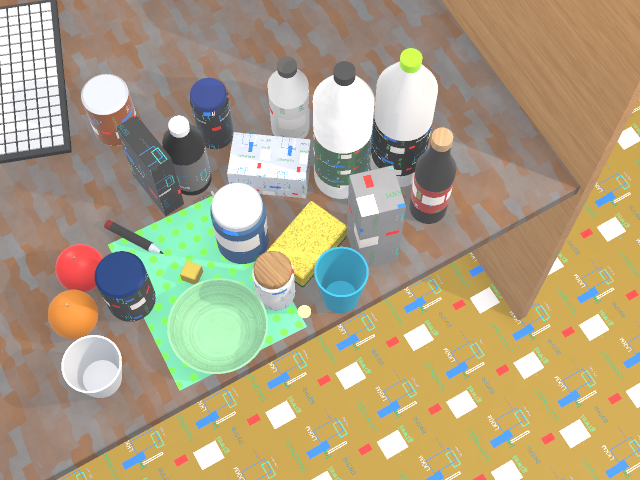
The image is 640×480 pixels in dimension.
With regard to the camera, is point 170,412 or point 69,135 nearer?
point 170,412

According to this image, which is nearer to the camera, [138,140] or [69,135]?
[138,140]

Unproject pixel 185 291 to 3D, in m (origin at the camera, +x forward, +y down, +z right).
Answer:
(1.616, 0.078, -0.203)

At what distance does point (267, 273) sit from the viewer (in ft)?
5.110

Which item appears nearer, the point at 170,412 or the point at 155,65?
the point at 170,412

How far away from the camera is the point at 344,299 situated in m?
1.556

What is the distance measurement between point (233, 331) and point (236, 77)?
1.483ft

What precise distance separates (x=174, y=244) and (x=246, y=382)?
0.643m

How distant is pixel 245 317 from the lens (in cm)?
163.2

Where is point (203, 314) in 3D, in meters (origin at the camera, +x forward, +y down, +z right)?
(1.637, 0.114, -0.178)

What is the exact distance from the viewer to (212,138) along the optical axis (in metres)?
1.715

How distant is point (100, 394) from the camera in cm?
154.9

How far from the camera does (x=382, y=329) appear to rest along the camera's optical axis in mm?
2301

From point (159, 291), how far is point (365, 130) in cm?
41.0

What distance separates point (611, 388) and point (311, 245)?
3.017ft

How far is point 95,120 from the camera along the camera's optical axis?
5.527ft

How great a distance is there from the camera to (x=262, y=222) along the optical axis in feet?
5.184
